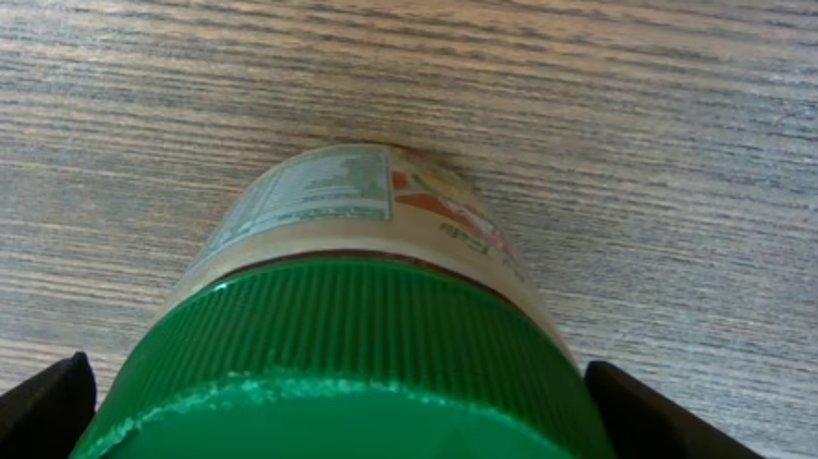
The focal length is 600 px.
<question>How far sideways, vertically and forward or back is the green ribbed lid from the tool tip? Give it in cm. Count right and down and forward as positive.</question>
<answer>0.2, -2.9, -2.8</answer>
